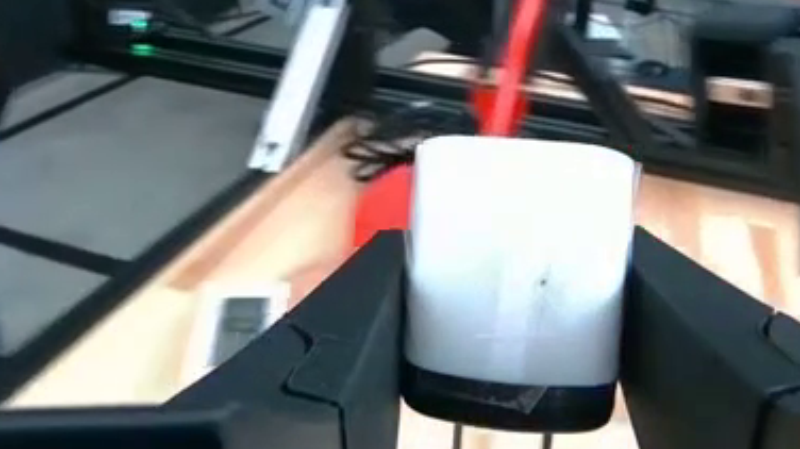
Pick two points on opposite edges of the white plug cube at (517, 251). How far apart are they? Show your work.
Physical size ≈ 3.8 cm
Endpoints: (497, 428), (531, 139)
Size in pixels = √((531 − 497)² + (428 − 139)²) = 291 px
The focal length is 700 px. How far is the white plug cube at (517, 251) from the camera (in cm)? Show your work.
Depth = focal length × physical size / size in pixels = 700 × 3.8 / 291 = 9.1 cm
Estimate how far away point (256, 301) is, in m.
0.32
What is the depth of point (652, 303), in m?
0.08
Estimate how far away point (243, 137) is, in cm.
50.7
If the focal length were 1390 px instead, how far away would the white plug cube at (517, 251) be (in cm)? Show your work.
Depth = focal length × physical size / size in pixels = 1390 × 3.8 / 291 = 18.2 cm
